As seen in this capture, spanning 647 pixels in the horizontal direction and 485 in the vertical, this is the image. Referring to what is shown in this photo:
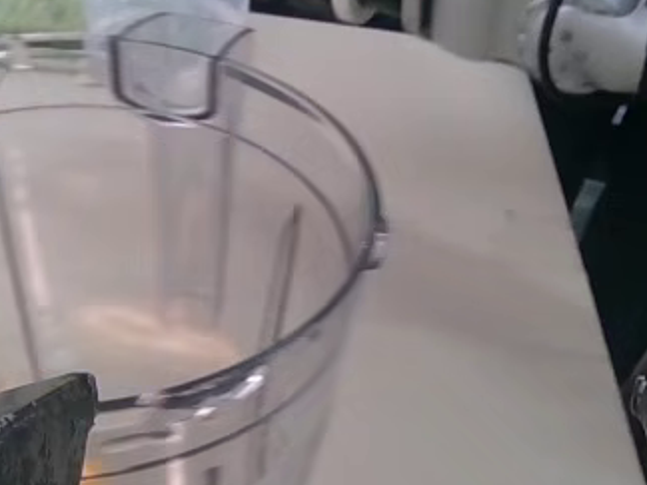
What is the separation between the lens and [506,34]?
1.266 ft

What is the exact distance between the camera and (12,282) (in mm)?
235

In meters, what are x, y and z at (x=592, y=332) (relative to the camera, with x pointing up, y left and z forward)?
(-0.048, -0.142, 0.420)

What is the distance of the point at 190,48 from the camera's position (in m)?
0.21

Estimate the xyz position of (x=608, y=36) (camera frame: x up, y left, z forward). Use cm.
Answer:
(8.9, -12.4, 36.3)

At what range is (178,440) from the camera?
122 millimetres

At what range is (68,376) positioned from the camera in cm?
9.3

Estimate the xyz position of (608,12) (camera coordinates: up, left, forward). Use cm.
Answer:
(9.9, -12.3, 36.1)

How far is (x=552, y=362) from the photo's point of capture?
0.40 m

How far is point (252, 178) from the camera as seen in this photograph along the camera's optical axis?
0.21m

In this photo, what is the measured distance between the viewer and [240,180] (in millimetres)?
216

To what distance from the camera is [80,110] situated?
8.45 inches
